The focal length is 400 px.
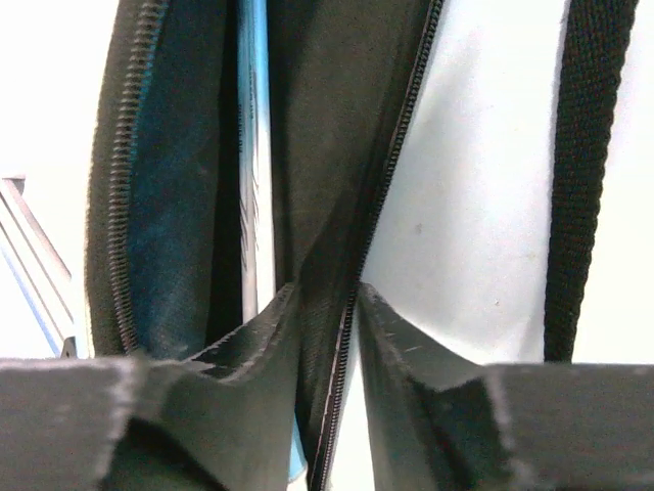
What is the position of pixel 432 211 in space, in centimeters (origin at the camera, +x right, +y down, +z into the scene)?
(3.4, -1.2, 13.3)

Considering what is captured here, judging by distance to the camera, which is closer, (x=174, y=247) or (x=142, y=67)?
(x=142, y=67)

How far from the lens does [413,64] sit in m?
0.13

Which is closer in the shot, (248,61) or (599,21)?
(599,21)

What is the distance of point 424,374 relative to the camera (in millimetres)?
69

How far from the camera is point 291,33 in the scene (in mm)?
136

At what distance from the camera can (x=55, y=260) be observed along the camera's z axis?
33.4 cm

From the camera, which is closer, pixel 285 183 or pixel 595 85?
pixel 595 85

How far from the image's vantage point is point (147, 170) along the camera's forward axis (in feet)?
0.40

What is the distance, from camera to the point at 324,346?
0.15m

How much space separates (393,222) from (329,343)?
0.165 feet

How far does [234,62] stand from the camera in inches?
5.46

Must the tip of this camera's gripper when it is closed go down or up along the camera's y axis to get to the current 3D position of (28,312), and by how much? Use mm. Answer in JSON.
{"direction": "down", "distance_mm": 44}

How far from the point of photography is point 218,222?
0.15 m

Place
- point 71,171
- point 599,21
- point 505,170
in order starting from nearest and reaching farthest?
point 599,21, point 505,170, point 71,171

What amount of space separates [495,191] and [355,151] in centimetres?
4.7

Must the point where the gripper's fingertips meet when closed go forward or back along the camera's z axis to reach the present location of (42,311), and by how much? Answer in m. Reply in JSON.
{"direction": "forward", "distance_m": 0.203}

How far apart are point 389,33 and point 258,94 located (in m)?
0.05

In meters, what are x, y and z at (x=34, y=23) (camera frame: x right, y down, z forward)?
(-0.236, -0.179, 0.314)

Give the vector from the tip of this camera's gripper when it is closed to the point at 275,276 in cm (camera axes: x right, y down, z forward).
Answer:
(-2.0, -0.6, 0.3)

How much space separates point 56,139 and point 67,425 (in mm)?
356

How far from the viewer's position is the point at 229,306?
15.5cm

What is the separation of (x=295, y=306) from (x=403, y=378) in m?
0.06

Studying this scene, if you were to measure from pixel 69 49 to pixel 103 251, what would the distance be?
0.26 m

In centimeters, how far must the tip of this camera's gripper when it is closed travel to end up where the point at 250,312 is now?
3.1

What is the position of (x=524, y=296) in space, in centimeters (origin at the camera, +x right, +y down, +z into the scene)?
(5.7, 1.4, 11.7)

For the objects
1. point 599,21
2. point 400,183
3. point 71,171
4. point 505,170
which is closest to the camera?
point 599,21
